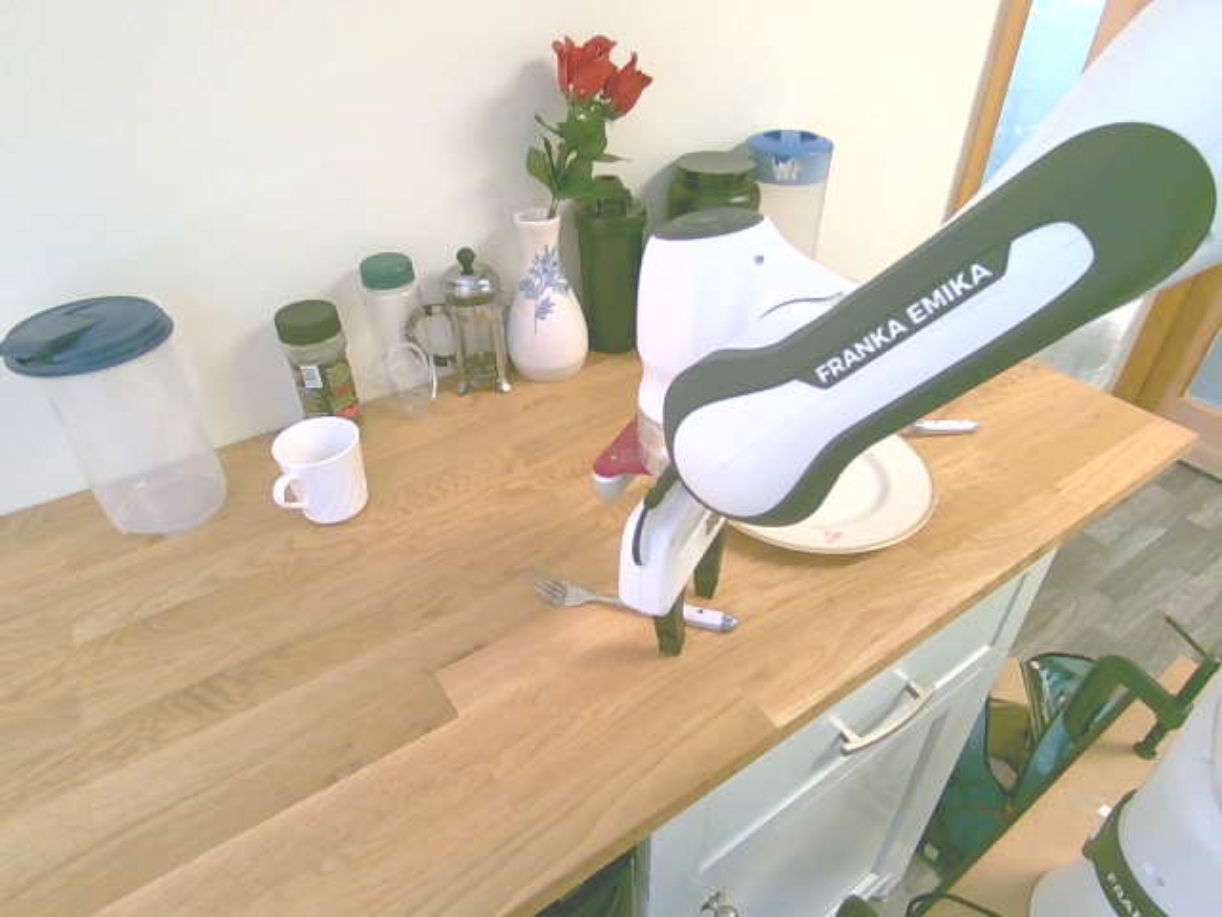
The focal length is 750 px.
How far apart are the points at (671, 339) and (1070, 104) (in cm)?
23.2
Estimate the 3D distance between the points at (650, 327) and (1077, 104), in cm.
24.8
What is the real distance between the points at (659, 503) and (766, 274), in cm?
15.8
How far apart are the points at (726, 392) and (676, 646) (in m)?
0.30
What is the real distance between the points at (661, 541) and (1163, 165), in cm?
32.2
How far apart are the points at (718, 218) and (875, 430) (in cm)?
18.0
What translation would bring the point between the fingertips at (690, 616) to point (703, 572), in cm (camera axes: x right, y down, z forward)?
1.4, -3.5, 1.9
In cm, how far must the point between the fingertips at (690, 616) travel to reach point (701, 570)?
4.3
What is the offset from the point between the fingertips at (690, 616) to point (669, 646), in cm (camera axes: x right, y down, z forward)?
-2.2, 1.6, -4.2
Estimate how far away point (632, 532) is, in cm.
48.3
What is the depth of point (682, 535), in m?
0.52
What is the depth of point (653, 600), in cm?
51.1
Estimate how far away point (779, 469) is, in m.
0.36
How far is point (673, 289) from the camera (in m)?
0.45
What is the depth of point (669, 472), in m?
0.51
